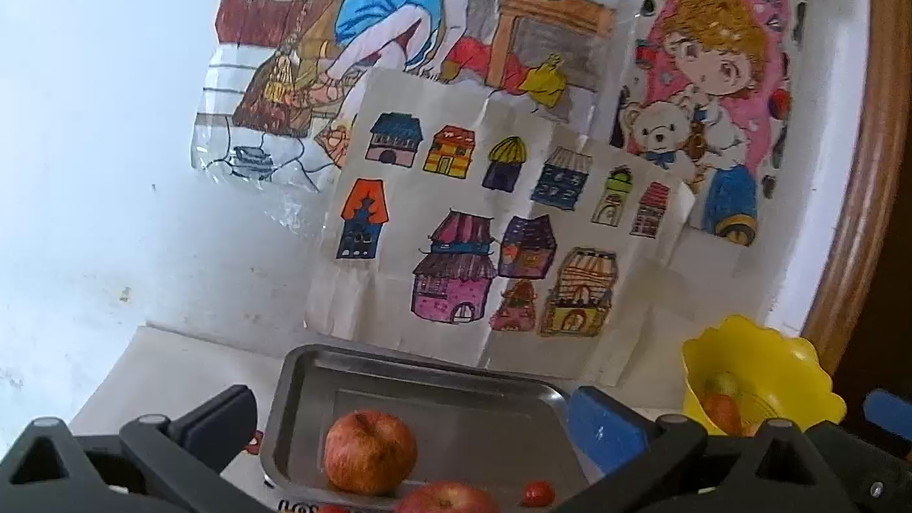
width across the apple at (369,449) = 6.6 centimeters
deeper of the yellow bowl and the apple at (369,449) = the yellow bowl
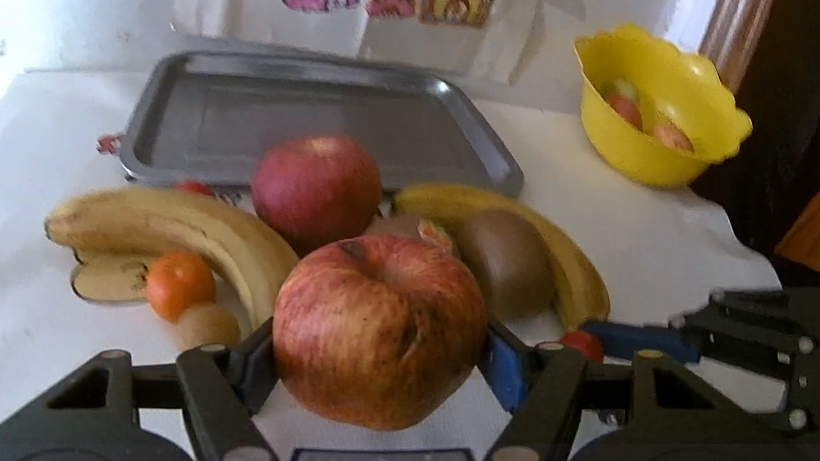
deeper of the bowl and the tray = the bowl
